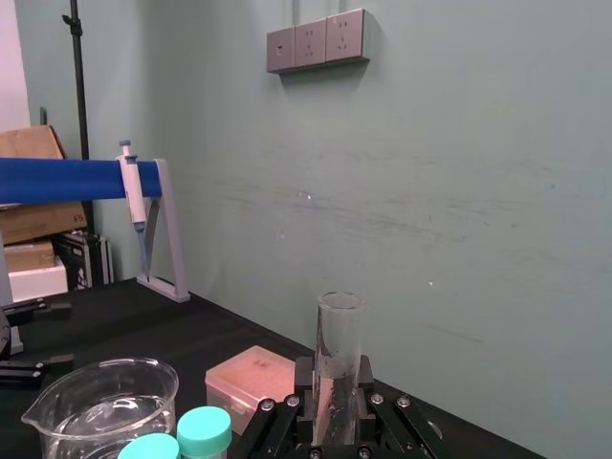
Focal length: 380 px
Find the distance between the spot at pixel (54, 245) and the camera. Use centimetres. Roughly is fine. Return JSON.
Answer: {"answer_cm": 174}
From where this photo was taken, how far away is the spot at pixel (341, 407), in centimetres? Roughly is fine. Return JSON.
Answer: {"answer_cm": 15}
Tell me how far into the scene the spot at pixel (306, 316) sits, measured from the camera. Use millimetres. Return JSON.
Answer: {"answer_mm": 979}
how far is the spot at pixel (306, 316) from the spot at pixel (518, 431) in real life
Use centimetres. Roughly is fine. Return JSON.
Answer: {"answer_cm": 51}
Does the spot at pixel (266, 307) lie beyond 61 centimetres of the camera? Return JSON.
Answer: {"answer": true}
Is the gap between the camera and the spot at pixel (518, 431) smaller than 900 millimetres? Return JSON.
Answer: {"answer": true}
